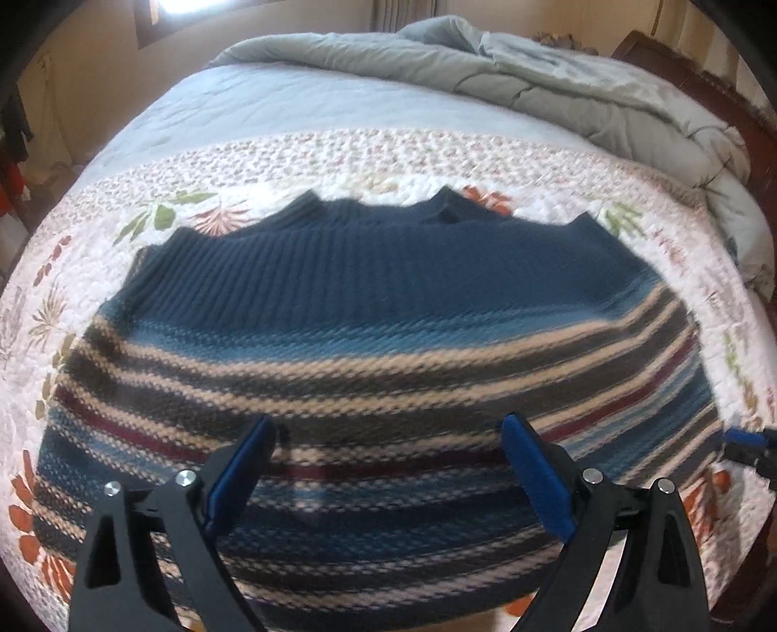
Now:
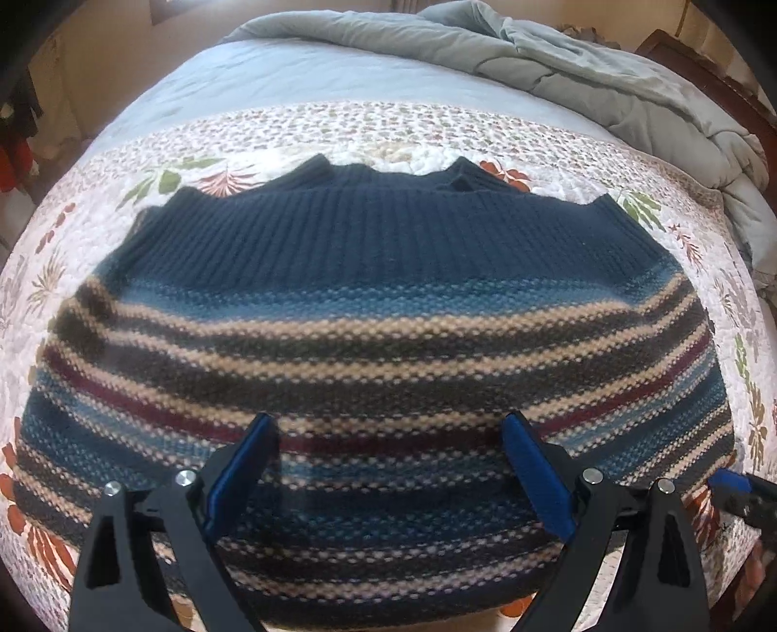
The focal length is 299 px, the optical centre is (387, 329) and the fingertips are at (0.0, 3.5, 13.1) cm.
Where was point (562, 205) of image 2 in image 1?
[543, 230]
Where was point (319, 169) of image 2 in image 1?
[310, 205]
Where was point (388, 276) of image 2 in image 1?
[383, 315]
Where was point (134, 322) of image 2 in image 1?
[146, 364]
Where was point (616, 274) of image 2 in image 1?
[597, 293]
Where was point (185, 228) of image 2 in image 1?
[187, 269]
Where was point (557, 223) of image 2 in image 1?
[539, 249]
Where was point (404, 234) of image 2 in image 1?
[395, 273]
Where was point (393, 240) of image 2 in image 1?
[386, 279]
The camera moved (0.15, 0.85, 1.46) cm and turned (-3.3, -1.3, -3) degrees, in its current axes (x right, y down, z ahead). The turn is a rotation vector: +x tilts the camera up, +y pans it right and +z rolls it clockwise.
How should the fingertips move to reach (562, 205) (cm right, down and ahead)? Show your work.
Match in image 1: (543, 230)
Lens distortion: too large to triangulate
Depth ≈ 18.6 cm
Right of the camera ≈ 13.3 cm
Down from the camera ≈ -9.4 cm
Offset = (right, down, depth) − fingertips = (13.3, -9.4, 18.6) − (0.0, 3.5, 13.1) = (13.3, -12.9, 5.5) cm
Between the fingers? no
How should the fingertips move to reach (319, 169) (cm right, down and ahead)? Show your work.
Match in image 1: (310, 205)
Lens distortion: too large to triangulate
Depth ≈ 21.4 cm
Right of the camera ≈ -5.6 cm
Down from the camera ≈ -13.0 cm
Offset = (right, down, depth) − fingertips = (-5.6, -13.0, 21.4) − (0.0, 3.5, 13.1) = (-5.6, -16.5, 8.3) cm
Between the fingers? no
